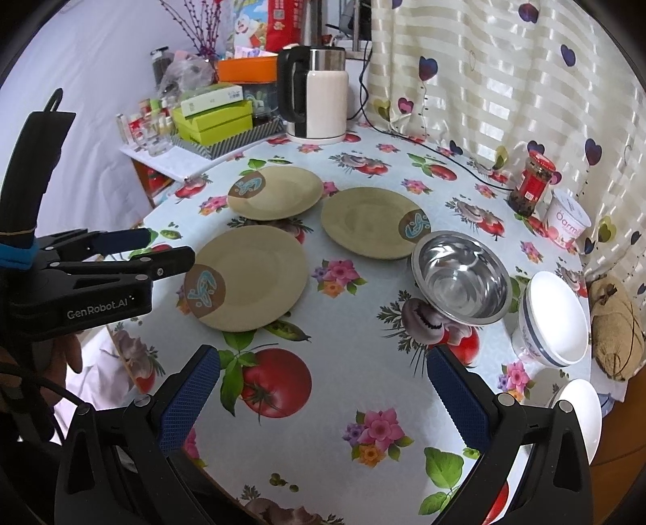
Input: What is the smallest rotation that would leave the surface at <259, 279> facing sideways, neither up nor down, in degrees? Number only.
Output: 88
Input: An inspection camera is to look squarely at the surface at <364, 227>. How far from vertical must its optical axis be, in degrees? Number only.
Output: 6
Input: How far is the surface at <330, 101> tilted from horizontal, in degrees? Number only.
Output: 89
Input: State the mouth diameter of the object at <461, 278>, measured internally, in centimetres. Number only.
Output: 11.4
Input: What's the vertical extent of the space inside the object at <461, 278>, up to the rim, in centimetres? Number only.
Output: 3.8
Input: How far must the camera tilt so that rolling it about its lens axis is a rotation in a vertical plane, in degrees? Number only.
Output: 50
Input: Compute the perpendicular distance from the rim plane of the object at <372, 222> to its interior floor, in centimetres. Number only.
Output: 1.2
